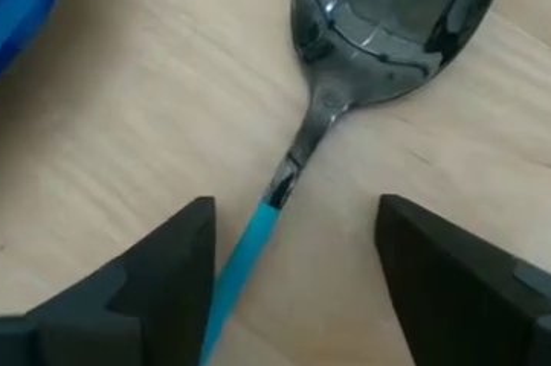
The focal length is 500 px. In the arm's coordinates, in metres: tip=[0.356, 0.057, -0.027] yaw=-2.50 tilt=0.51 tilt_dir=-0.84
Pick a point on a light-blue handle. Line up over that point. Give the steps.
Light-blue handle: at (231, 282)
Where the gripper would land: (295, 214)
Gap right in the picture ≈ -0.014 m
Gap up in the picture ≈ -0.013 m
Picture right, in the arm's axes = (cos(yaw), sin(yaw)) = (cos(-2.50), sin(-2.50)) = (-0.801, -0.598)
Picture up, in the arm's axes = (-sin(yaw), cos(yaw)) = (0.598, -0.801)
Move = gap right · picture right + gap up · picture up = -0.014 · (-0.801, -0.598) + (-0.013) · (0.598, -0.801) = (0.003, 0.019) m
Target = tip + move = (0.356, 0.057) + (0.003, 0.019) = (0.359, 0.076) m
Distance to move = √(0.003² + 0.019²) = 0.019 m
Already lined up (within 0.02 m)? 0.019 < 0.02, so yes
